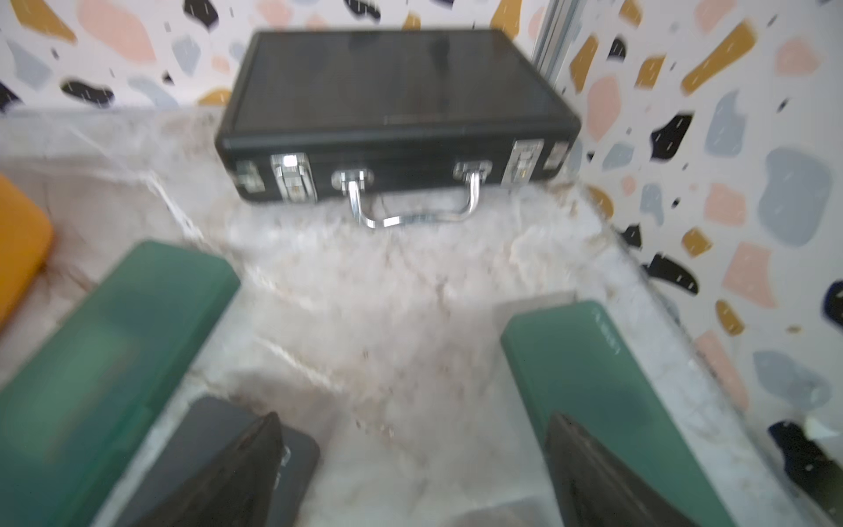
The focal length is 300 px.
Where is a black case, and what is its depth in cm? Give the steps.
Location: (399, 105)
Opposite edges: (223, 117), (573, 113)
Apparent size = √((573 − 223)² + (117 − 113)²) = 350 px
True size ≈ 28.4 cm
Distance = focal length × true size / apparent size = 300 × 28.4 / 350 = 24.3 cm
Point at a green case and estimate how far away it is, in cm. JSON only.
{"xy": [83, 401], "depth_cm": 15.8}
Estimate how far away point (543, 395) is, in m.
0.166
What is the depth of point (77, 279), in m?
0.218
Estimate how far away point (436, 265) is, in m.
0.240
